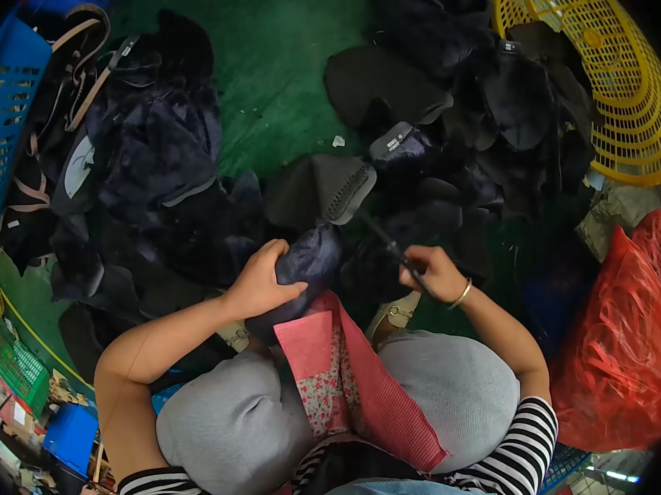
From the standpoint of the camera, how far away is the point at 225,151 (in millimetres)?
405

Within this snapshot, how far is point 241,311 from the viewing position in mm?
275

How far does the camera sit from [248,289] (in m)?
0.283

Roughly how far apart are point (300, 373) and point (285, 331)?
0.205 ft

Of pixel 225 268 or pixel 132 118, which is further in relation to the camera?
pixel 225 268

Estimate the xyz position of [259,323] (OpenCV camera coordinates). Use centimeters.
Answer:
(-10.1, 10.9, 34.6)

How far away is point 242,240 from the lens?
0.393 m

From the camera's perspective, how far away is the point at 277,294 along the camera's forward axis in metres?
0.295

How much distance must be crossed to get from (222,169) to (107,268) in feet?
1.231

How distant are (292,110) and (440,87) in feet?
0.836

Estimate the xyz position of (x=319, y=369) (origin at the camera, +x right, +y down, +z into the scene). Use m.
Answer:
(-0.013, 0.161, 0.308)

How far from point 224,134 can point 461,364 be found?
0.478m

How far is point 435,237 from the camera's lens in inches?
20.80

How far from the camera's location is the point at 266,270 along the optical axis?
29.8 centimetres

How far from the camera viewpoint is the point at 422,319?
0.695 m

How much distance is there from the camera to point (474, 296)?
31.7cm

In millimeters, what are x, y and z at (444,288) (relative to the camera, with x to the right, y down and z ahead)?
(155, 55, 319)

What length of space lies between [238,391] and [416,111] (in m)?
0.440

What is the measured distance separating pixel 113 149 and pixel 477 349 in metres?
0.521

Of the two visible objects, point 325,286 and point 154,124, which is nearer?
point 154,124
